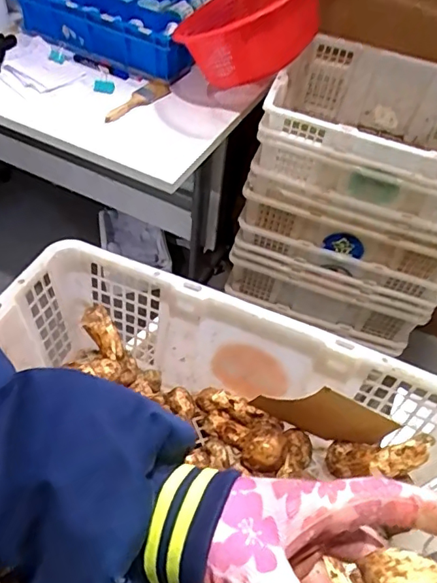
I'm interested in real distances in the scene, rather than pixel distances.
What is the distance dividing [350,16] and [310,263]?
2.042ft

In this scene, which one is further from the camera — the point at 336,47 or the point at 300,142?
the point at 336,47

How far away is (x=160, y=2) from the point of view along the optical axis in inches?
51.95

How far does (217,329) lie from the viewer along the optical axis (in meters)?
0.53

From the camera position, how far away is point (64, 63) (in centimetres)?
123.4

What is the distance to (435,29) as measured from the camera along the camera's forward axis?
119.0 cm

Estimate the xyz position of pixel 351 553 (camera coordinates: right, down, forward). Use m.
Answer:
(0.068, 0.135, 0.254)

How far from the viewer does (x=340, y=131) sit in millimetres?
913

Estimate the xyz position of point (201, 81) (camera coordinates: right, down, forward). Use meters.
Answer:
(-0.041, -0.493, 1.210)

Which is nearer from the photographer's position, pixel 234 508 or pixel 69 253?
pixel 234 508

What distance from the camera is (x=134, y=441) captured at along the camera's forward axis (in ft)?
0.77

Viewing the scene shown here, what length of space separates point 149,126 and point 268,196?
326 mm

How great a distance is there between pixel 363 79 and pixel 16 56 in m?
0.85

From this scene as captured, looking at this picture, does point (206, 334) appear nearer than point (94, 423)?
No

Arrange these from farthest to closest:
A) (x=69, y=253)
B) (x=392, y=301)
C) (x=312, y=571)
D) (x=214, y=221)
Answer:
(x=214, y=221)
(x=392, y=301)
(x=69, y=253)
(x=312, y=571)

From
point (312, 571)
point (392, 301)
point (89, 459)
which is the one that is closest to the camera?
point (89, 459)

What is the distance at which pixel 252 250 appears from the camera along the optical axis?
3.921ft

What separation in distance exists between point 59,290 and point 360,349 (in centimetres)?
32.8

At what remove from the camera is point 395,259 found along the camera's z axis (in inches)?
42.27

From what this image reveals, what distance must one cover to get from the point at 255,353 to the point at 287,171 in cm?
58.5

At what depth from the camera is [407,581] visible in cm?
20.6

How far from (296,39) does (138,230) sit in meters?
0.96

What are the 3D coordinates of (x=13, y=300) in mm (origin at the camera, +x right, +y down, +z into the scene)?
(-198, 9, 481)
